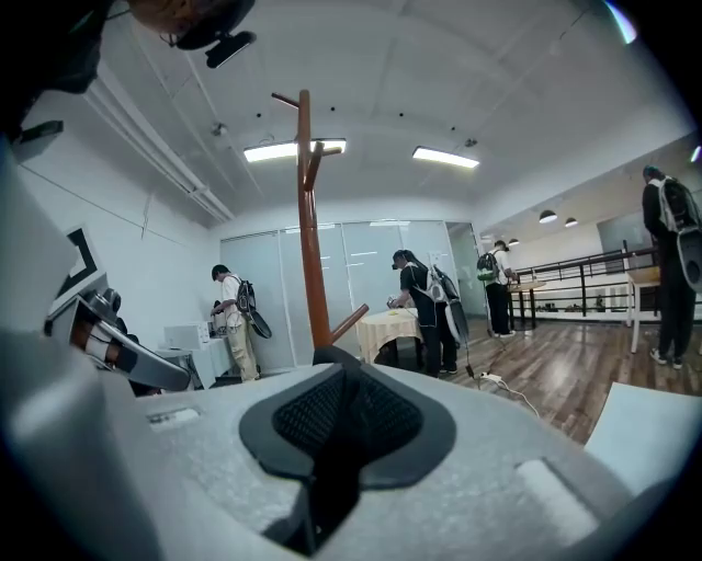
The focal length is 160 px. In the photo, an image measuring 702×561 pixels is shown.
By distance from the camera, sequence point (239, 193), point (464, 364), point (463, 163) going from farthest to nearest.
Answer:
point (239, 193), point (463, 163), point (464, 364)

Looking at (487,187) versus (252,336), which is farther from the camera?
(487,187)

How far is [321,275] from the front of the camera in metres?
0.270

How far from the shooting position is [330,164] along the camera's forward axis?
259.1cm

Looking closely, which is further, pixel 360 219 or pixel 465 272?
pixel 465 272

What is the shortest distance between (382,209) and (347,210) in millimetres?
660

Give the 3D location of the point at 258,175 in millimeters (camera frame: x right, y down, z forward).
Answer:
(-1720, -1928, 2479)

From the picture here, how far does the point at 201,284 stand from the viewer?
6.506 feet

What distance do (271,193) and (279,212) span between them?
42.2cm

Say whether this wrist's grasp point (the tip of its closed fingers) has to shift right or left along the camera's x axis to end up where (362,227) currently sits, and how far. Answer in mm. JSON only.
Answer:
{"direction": "right", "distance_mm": 180}

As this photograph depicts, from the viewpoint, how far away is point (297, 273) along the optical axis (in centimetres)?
251.8

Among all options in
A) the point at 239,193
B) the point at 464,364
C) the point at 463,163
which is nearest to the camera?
the point at 464,364

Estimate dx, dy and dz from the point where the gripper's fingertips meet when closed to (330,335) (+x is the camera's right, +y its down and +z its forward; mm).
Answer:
(-29, 36, 154)

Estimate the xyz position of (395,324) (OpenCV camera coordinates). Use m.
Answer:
(0.446, 0.455, 1.661)

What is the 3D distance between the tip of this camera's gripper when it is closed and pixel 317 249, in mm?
204

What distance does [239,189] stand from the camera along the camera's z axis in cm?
243.8

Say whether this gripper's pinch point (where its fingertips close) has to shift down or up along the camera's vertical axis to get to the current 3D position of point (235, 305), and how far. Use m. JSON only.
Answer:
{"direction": "down", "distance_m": 0.248}

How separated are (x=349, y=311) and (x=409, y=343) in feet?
3.741

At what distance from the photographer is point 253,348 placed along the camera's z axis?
2294 millimetres

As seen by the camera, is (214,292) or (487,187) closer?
(214,292)

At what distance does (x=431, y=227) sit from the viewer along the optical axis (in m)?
3.037

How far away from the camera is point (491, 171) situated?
101.14 inches

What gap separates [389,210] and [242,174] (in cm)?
275.4

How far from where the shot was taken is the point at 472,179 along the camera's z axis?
122.18 inches

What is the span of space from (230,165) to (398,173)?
123.82 inches

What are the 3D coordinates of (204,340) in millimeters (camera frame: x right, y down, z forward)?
(-1726, 689, 1487)

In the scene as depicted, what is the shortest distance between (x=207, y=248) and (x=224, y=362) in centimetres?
184.7
